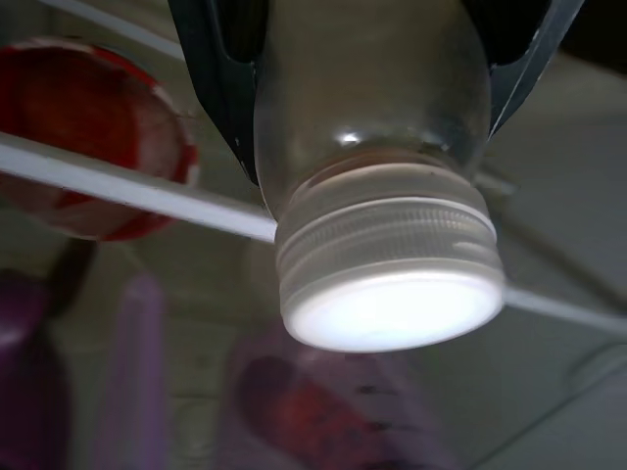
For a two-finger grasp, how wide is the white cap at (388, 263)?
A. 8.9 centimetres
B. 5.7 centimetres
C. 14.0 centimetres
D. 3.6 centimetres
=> D
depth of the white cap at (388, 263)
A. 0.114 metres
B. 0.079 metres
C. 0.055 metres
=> C
